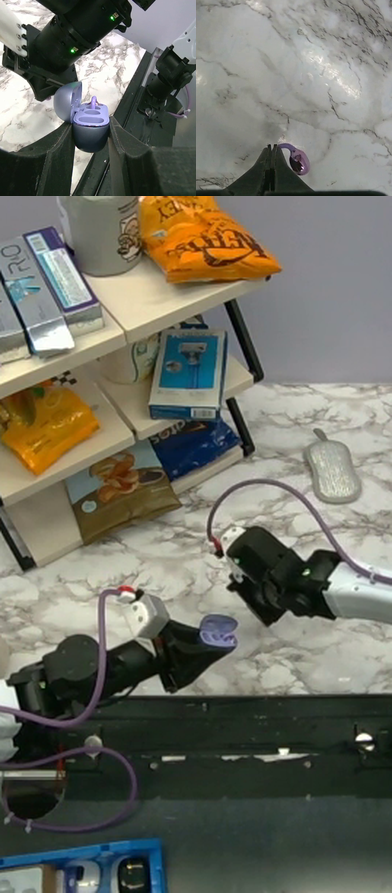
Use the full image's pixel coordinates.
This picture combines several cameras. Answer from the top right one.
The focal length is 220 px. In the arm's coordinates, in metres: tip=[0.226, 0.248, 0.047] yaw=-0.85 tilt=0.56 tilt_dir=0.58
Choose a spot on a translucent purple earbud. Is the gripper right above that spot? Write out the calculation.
Translucent purple earbud: pixel (298, 161)
Going straight down, the gripper lands at: (270, 134)
Offset right in the image ≈ 0.023 m
Offset up in the image ≈ -0.023 m
Image right, in the arm's axes = (cos(yaw), sin(yaw)) = (cos(-0.85), sin(-0.85)) = (0.660, -0.751)
Image up, in the arm's axes = (-sin(yaw), cos(yaw)) = (0.751, 0.660)
Move = offset right × image right + offset up × image up = 0.023 × (0.660, -0.751) + (-0.023) × (0.751, 0.660) = (-0.002, -0.032) m
Goal = tip + move = (0.226, 0.248) + (-0.002, -0.032) = (0.224, 0.216) m
Distance to move = √((-0.002)² + (-0.032)²) = 0.032 m
Lined up (within 0.02 m)? 0.032 ≥ 0.02, so no
